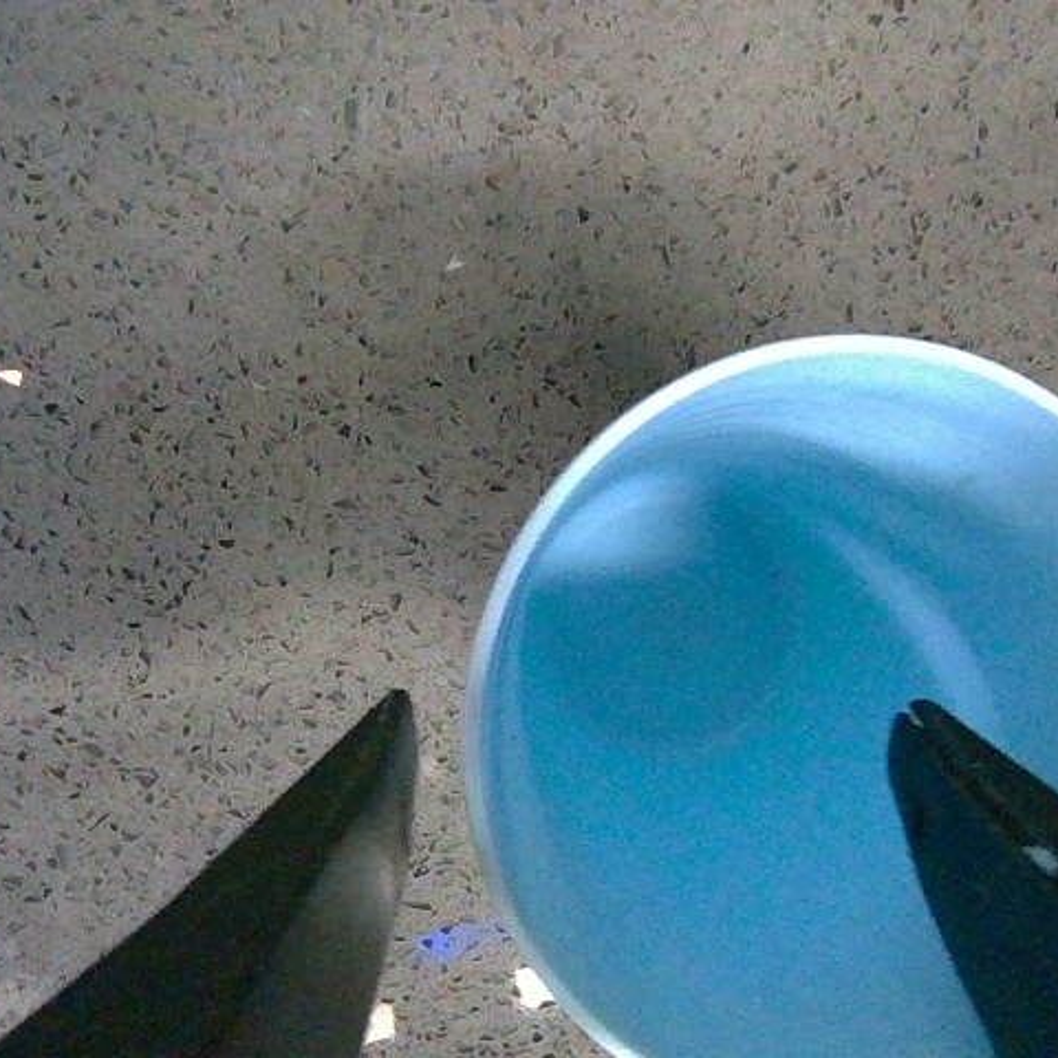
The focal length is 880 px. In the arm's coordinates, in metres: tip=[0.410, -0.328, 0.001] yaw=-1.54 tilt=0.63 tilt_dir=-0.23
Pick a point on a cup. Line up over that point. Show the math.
Cup: pixel (666, 739)
Where the gripper would land: (551, 685)
Offset right in the picture ~ 0.023 m
Offset up in the picture ~ -0.010 m
Picture right, in the arm's axes = (cos(yaw), sin(yaw)) = (cos(-1.54), sin(-1.54)) = (0.031, -1.000)
Picture up, in the arm's axes = (-sin(yaw), cos(yaw)) = (1.000, 0.031)
Move = offset right * picture right + offset up * picture up = 0.023 * (0.031, -1.000) + (-0.010) * (1.000, 0.031) = (-0.009, -0.023) m
Goal = tip + move = (0.410, -0.328) + (-0.009, -0.023) = (0.401, -0.351) m
Length of the move = sqrt((-0.009)**2 + (-0.023)**2) = 0.025 m
Lined up before the move (within 0.02 m)? 0.025 >= 0.02, so no
